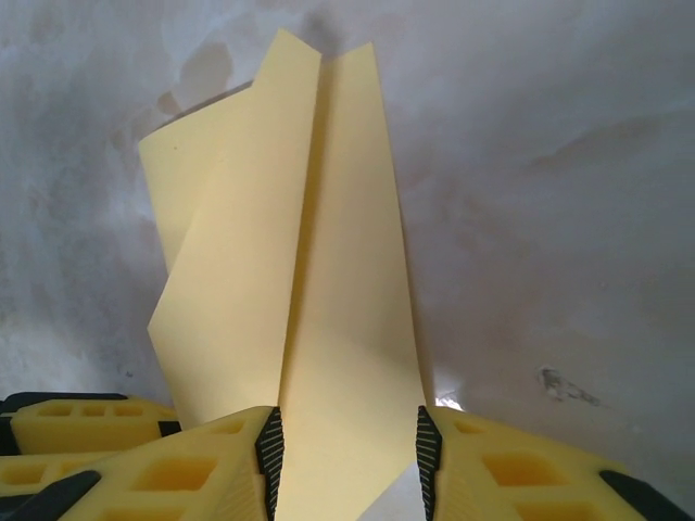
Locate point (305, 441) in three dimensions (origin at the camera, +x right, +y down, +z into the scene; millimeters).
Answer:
(-13, 54, 131)

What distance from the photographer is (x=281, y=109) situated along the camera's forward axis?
114mm

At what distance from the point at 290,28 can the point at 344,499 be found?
13.3 cm

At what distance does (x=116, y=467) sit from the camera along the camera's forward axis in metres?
0.066

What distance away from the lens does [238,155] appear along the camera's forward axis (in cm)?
12.6

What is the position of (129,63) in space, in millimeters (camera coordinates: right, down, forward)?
(-79, -73, 154)

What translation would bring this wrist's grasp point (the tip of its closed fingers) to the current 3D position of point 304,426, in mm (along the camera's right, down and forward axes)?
(-14, 14, 37)

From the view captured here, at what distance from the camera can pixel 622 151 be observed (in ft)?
0.243

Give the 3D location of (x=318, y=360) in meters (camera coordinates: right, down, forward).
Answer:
(-0.008, 0.027, 0.123)

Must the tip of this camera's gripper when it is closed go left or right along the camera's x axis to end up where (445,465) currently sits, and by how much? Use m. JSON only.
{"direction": "right", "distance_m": 0.017}

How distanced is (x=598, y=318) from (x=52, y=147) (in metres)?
0.232

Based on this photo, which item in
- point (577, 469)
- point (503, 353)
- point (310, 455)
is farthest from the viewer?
point (310, 455)

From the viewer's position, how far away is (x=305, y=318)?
0.123m

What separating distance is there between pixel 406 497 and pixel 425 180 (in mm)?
83

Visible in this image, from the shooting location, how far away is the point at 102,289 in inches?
7.65

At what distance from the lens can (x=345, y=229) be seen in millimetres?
110

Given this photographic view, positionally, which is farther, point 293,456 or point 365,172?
point 293,456

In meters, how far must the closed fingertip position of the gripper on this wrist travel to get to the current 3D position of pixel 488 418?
0.031

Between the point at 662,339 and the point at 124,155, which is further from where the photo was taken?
the point at 124,155

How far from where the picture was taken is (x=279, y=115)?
115 mm

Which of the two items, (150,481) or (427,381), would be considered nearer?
(150,481)

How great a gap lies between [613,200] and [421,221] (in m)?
0.038

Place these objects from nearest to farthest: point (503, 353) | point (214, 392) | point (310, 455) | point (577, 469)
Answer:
point (577, 469), point (503, 353), point (310, 455), point (214, 392)

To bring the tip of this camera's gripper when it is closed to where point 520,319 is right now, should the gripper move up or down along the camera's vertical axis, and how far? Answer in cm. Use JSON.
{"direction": "up", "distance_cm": 2.4}

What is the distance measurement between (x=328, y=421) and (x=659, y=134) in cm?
10.4

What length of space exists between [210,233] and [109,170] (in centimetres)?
6.8

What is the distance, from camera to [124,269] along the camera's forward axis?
18.0 cm
